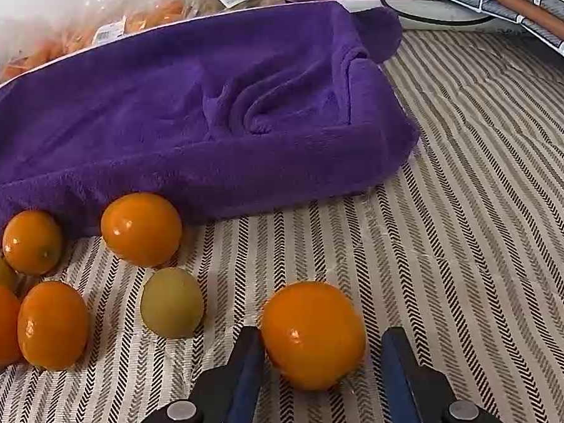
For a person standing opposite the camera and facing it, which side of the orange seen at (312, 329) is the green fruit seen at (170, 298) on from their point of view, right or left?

right

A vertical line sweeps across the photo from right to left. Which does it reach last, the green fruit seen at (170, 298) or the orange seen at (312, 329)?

the green fruit

